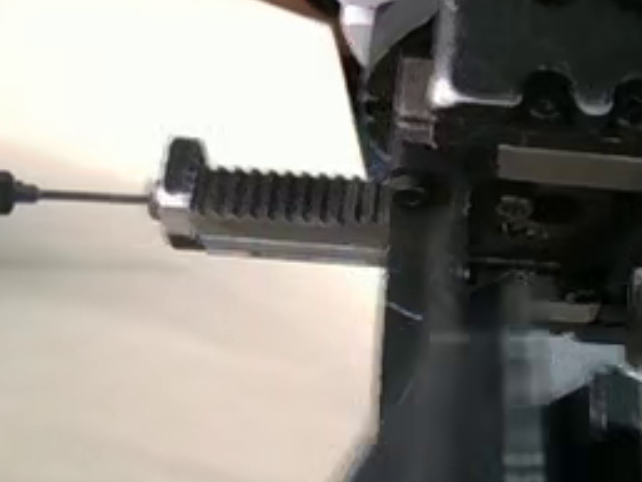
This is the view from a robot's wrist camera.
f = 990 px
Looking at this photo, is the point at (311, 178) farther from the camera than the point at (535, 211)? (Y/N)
Y.

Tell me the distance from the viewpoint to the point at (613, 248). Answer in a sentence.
It's roughly 12.7 cm from the lens.

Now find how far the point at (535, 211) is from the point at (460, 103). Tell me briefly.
Best guess: 2.6 cm.

